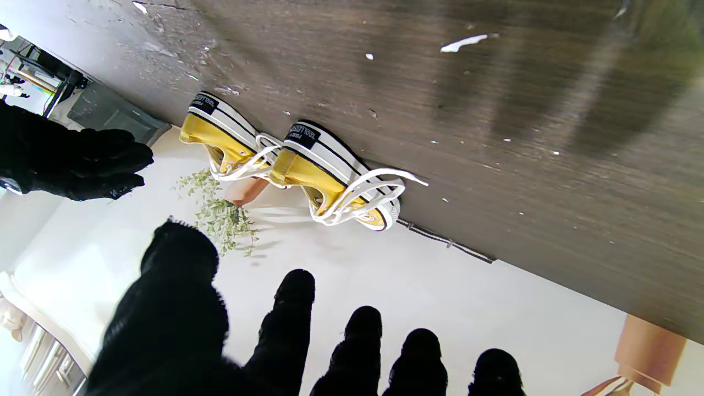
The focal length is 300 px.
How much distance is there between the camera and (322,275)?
526 mm

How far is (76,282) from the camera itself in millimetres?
629

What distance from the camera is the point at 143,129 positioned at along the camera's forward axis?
769 millimetres

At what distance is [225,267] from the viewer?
57.9cm

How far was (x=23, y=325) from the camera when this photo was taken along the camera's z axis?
628mm

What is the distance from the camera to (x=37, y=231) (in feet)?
2.289

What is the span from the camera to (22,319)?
634mm

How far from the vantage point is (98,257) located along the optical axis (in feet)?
2.096

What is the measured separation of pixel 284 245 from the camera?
0.565 meters
